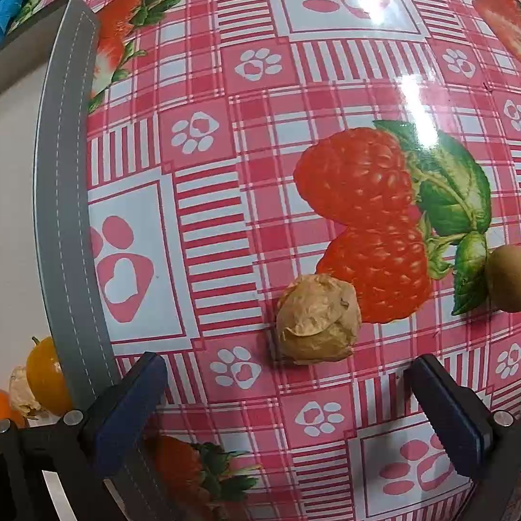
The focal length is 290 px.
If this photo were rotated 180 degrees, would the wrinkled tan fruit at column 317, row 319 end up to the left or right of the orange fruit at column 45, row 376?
left
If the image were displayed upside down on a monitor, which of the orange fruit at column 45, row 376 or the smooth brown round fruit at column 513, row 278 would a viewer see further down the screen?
the smooth brown round fruit
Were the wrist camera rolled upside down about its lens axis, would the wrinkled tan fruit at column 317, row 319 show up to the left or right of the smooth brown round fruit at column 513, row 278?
right
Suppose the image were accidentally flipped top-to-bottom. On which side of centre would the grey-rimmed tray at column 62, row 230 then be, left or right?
left
